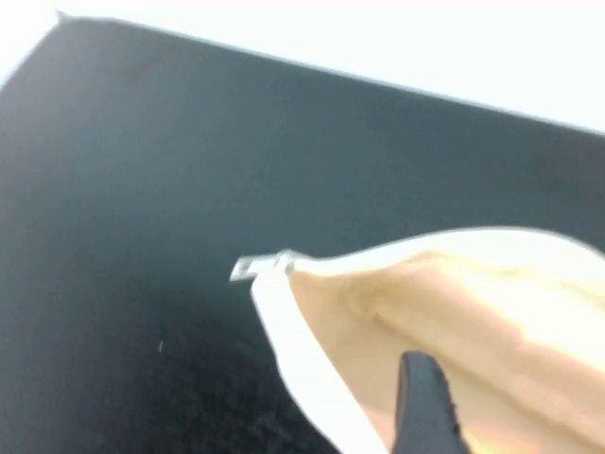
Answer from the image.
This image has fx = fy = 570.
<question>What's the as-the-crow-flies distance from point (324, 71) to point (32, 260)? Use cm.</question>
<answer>The distance is about 24.5 centimetres.</answer>
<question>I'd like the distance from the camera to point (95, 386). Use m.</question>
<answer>Estimated at 0.342 metres.</answer>
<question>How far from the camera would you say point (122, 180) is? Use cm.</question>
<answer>Approximately 41.6 centimetres.</answer>
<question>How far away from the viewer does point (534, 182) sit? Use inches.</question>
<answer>I'd say 12.6 inches.</answer>
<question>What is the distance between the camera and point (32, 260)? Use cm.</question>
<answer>40.6 centimetres, roughly.</answer>
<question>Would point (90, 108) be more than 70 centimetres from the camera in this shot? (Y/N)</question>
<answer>N.</answer>
